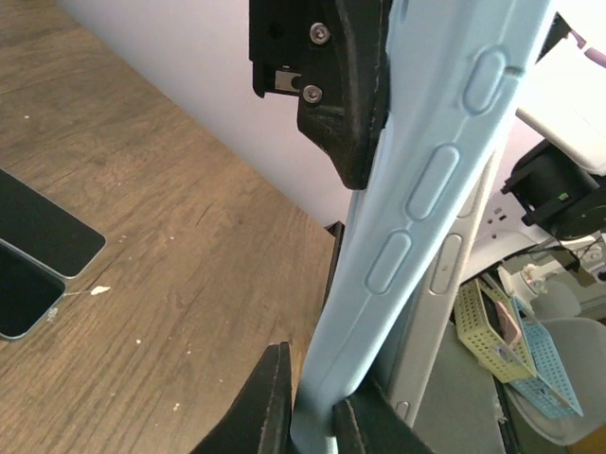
how far sideways is the phone at (36, 227) from the tool tip
Answer:
Left 28.1 centimetres.
Need depth of the phone at (36, 227) from the camera.
Answer:
38.0 centimetres.
